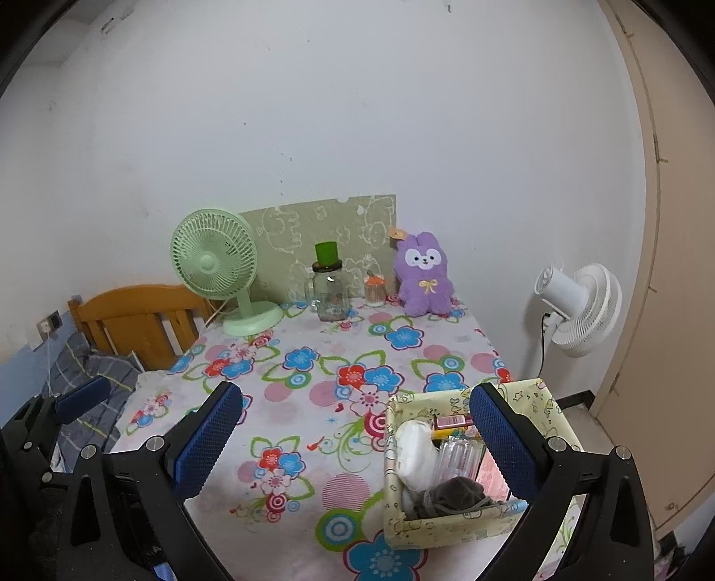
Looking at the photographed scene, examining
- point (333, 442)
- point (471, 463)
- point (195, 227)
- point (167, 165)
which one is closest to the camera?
point (471, 463)

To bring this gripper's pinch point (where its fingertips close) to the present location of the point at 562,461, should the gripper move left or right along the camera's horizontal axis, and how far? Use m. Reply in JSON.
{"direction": "right", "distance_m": 0.060}

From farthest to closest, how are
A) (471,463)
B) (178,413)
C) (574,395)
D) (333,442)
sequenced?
(574,395)
(178,413)
(333,442)
(471,463)

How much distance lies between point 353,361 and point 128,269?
0.91 meters

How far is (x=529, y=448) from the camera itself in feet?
0.21

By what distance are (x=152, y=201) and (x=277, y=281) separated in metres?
0.52

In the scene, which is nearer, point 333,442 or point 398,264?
point 333,442

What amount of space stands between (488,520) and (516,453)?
152mm

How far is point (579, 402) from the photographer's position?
3.379 ft

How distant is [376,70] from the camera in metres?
0.53

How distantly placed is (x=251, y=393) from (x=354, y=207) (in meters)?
0.52

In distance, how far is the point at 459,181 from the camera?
25.69 inches

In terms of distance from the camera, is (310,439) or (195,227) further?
(195,227)

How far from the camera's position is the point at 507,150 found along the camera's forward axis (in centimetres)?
60.0

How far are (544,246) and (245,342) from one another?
91.2cm

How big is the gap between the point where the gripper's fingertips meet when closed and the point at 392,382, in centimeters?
34.1

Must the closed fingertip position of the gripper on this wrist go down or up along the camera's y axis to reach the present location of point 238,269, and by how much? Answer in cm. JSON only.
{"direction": "up", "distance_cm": 11.6}

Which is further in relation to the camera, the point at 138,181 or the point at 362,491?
the point at 138,181

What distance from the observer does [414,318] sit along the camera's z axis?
64.6 cm

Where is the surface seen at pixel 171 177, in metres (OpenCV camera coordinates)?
(-0.564, -0.395, 0.640)

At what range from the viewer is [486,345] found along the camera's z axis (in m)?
0.51

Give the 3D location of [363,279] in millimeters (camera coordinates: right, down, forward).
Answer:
(22, -69, 711)

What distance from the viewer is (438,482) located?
0.23m

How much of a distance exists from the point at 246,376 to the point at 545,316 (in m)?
0.78

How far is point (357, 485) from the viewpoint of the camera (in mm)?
283

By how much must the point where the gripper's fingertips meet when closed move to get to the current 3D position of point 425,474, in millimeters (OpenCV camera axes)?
(67, 127, 96)

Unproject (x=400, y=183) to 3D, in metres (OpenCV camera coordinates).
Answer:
(0.117, -0.322, 0.663)
